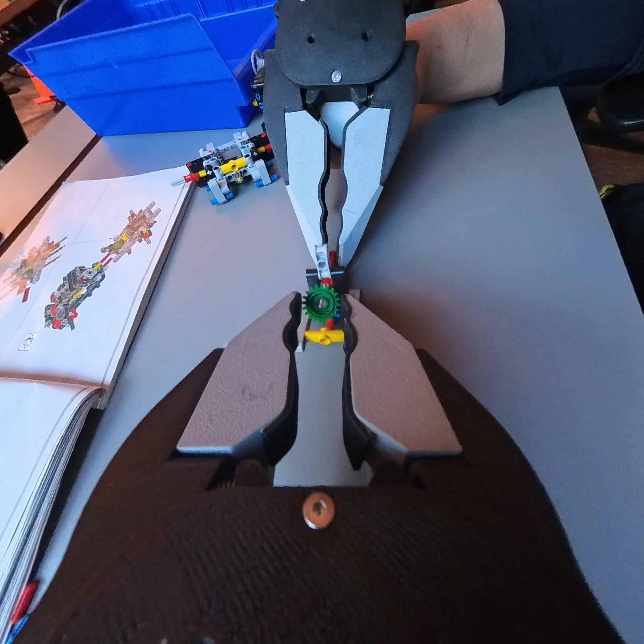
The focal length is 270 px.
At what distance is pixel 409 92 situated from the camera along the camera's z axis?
15.5 cm

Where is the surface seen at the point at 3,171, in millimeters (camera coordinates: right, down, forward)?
(-503, -238, 427)

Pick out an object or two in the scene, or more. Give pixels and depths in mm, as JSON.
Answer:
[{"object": "grey table", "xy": [488, 296], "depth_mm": 174}, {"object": "yellow connector", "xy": [324, 336], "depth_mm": 168}, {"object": "blue bin", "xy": [139, 69], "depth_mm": 297}, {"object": "green gear", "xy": [320, 302], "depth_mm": 157}, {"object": "open instruction booklet", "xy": [87, 261], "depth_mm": 270}]

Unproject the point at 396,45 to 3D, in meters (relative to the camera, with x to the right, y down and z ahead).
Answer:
(0.041, -0.150, 0.146)

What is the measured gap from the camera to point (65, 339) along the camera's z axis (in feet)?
0.740

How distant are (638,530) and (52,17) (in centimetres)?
250.7

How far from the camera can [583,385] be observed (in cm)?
14.1

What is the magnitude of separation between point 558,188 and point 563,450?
0.185 m

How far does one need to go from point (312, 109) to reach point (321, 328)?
13.8cm

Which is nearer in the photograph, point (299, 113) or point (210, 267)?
point (299, 113)

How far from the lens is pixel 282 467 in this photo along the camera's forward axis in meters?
0.153

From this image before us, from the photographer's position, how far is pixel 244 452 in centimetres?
6.4

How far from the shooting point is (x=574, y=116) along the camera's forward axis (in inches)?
11.57

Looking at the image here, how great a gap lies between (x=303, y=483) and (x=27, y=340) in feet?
0.890

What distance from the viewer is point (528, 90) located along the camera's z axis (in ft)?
0.826

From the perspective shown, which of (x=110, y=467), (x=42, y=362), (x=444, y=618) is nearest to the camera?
(x=444, y=618)

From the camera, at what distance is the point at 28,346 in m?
0.231

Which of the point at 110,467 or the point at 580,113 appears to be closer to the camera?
the point at 110,467
